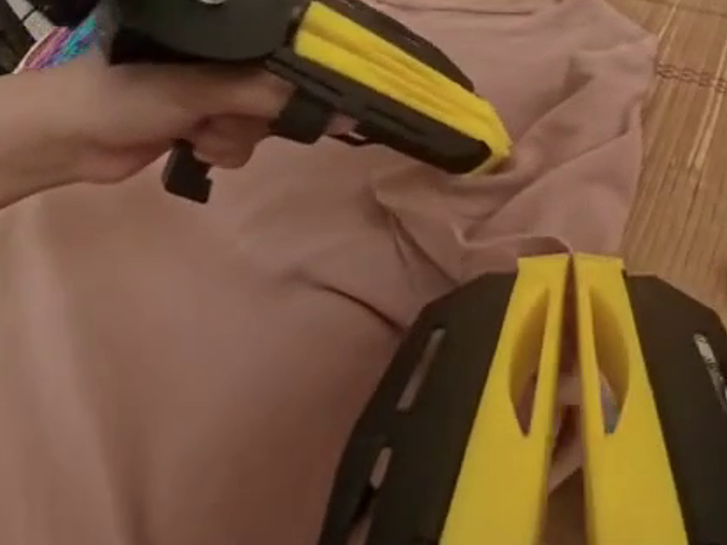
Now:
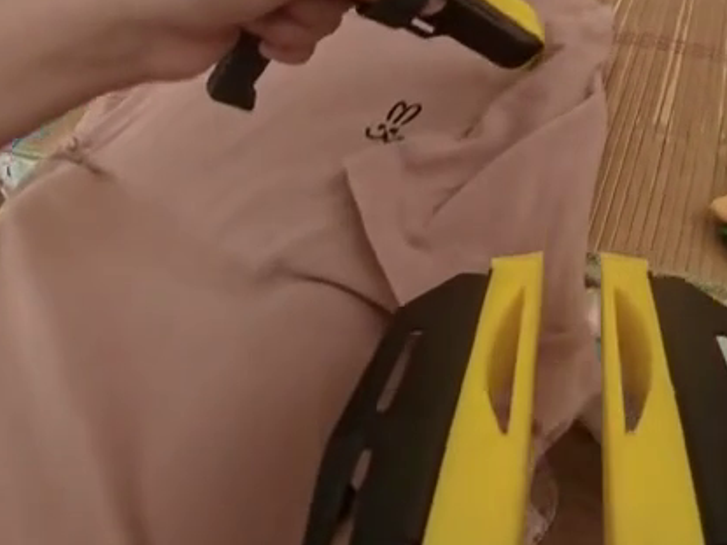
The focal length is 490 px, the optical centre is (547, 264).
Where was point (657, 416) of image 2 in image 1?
moved
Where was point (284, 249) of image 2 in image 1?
[305, 258]
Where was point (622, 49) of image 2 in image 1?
[663, 83]
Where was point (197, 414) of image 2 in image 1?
[205, 418]
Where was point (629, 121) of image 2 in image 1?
[664, 161]
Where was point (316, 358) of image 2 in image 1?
[329, 375]
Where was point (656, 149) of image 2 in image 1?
[688, 194]
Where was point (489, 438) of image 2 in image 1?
moved
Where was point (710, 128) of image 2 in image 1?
out of view
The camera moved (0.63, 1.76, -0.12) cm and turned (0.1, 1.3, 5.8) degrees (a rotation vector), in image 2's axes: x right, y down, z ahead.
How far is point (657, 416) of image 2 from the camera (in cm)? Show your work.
Match in image 1: it moved, so can't triangulate
Depth ≈ 7.7 cm
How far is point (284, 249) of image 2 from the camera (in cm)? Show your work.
Match in image 1: (305, 258)
Lens distortion: too large to triangulate
Depth ≈ 23.5 cm
